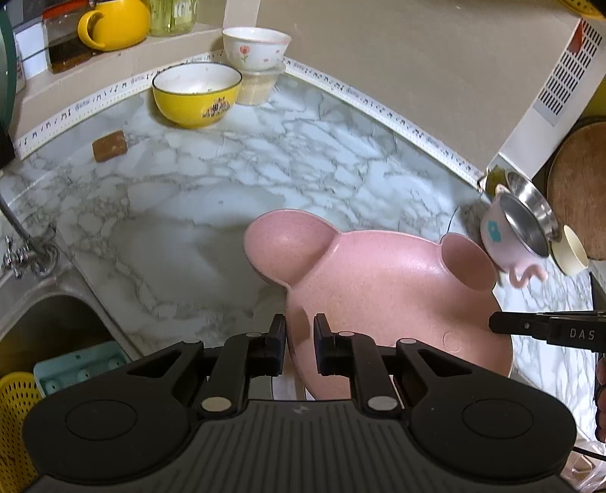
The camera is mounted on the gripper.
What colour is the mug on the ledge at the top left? Yellow
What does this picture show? A gripper is in front of a plate with two ear-like sections on a marble-patterned kitchen counter, with bowls around it and a sink to the left.
What's the distance between the marble counter at [264, 162] and the white flowered bowl at [255, 47]? A rough figure will do. Reply in plain English. About 18 cm.
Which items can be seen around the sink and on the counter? Plate, bowls, mug, jars, faucet, sponge-like block, basket
